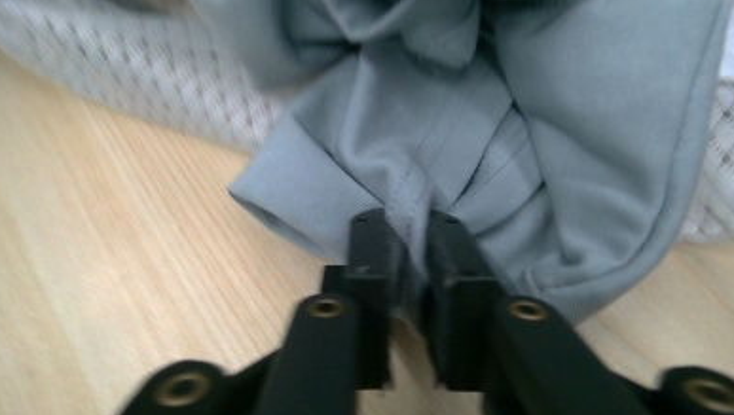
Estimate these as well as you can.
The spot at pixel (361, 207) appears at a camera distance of 9.5 centimetres.
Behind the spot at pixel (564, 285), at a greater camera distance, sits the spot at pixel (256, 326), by 2.2 centimetres.
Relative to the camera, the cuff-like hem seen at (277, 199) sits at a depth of 9.2 centimetres.
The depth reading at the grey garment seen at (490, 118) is 10.6 centimetres.
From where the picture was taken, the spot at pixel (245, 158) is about 12.2 centimetres away.
